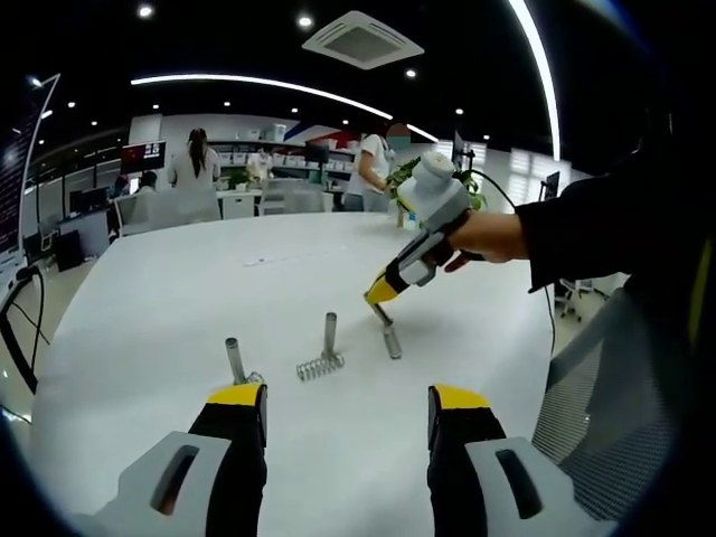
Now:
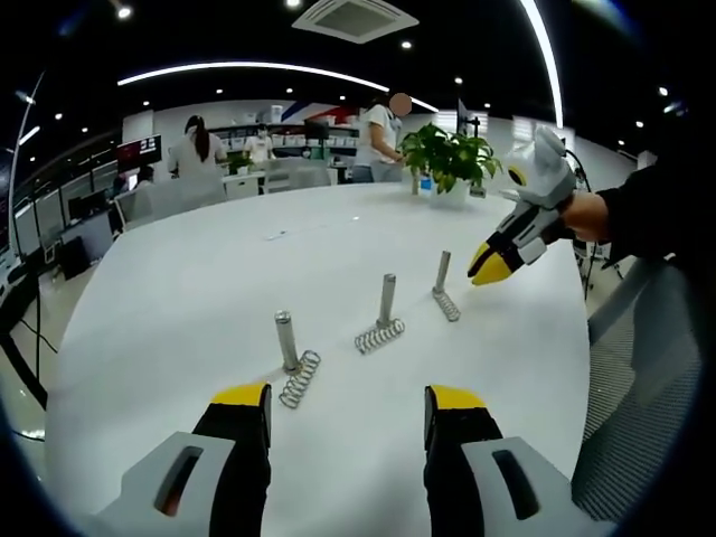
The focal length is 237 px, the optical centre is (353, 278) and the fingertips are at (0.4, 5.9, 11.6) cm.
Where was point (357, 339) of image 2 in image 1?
[298, 367]
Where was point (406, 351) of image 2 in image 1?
[346, 382]
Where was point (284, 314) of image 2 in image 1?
[232, 340]
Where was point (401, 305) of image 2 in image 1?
[346, 341]
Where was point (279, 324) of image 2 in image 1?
[228, 348]
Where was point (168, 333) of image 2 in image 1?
[150, 341]
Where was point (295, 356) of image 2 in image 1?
[243, 375]
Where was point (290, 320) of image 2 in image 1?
[237, 345]
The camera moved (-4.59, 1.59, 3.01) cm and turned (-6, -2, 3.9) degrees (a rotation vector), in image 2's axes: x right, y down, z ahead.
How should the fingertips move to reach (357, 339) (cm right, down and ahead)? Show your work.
Same point in image 1: (298, 367)
Lens distortion: small
With the camera's turn undone = (298, 367) rotated by (6, 2, -3.9) degrees = (313, 342)
Disparity in x = 313 - 357 = -44 px
Pixels from centre = 313 - 353 = -40 px
Depth = (focal length * move right - pixels from centre * move ahead) / disparity = (237 * (-4.59) - (-40) * 3.01) / (-44) = (-1087.83 - (-120.4)) / (-44) = -967.43 / (-44) = 22.0 cm
Right of the camera = (x - centre x) * depth / focal length = (357 - 353) * 22.0 / 237 = 0.4 cm
Down from the camera = (y - centre y) * depth / focal length = (339 - 278) * 22.0 / 237 = 5.7 cm
From the fingertips = (right, down, depth) - fingertips = (0.4, 5.7, 22.0) - (0.4, 5.9, 11.6) = (0.0, -0.2, 10.4) cm
Would closing now pinch that exact spot? no
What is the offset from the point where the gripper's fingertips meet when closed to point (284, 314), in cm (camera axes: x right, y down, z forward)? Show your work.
Same point in image 1: (232, 340)
Lens distortion: too large to triangulate
Estimated depth: about 16.1 cm
Right of the camera: about -4.8 cm
Down from the camera: about 2.6 cm
From the fingertips = (right, down, depth) - fingertips = (-4.8, 2.6, 16.1) - (0.4, 5.9, 11.6) = (-5.2, -3.3, 4.5) cm
Would closing now pinch that exact spot? no
